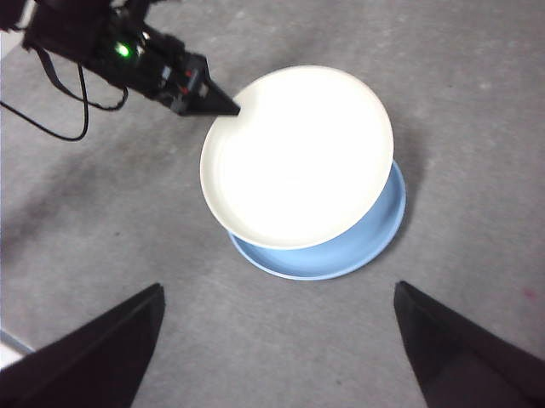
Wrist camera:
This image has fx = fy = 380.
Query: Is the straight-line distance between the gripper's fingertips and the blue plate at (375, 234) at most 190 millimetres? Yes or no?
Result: No.
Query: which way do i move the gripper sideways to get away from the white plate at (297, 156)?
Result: Left.
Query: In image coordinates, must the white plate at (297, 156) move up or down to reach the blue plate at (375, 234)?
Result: Down.
